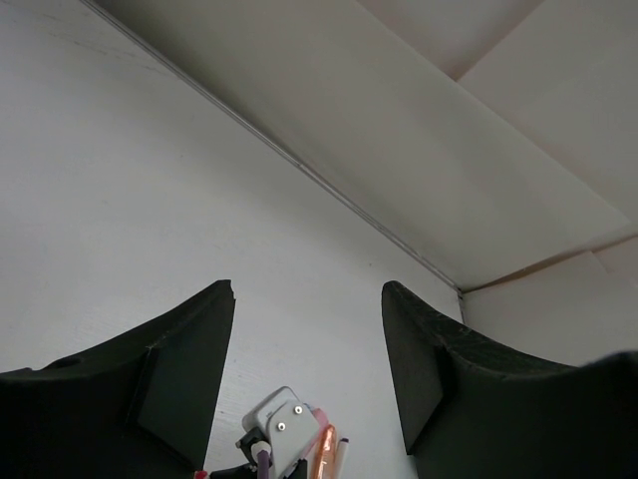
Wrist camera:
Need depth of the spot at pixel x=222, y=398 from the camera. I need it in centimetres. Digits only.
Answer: 45
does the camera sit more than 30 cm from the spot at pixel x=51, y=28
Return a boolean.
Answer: True
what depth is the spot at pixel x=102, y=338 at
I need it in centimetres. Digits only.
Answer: 39
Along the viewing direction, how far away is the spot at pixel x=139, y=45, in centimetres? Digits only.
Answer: 61
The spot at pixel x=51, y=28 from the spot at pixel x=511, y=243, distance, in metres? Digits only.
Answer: 0.97
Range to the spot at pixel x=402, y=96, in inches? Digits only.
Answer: 27
